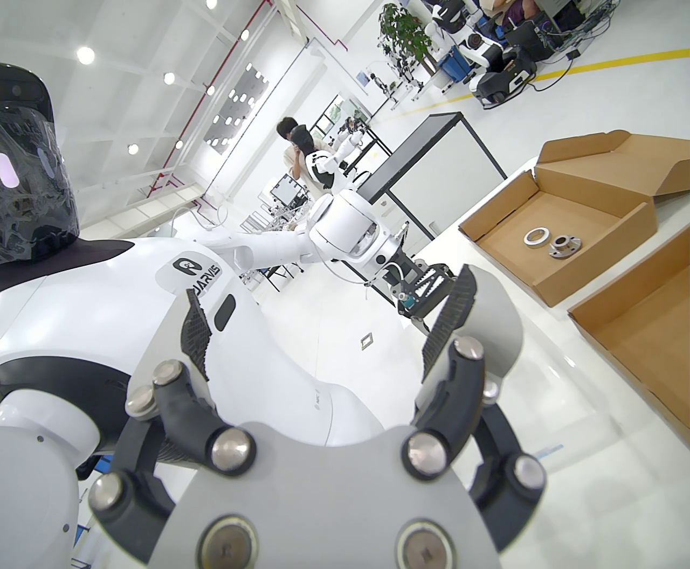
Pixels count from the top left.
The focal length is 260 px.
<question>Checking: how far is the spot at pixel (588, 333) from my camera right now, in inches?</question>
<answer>I'd estimate 12.6 in.</answer>
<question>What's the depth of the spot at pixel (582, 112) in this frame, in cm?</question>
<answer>It's about 169.6 cm away.</answer>
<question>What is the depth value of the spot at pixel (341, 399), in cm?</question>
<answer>Roughly 50.3 cm from the viewpoint.</answer>
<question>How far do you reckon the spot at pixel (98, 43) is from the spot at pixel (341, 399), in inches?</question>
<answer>It comes to 190.5 in.</answer>
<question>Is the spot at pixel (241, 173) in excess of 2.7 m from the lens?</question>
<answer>Yes</answer>
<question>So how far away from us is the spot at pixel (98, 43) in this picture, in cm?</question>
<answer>It's about 286.5 cm away.</answer>
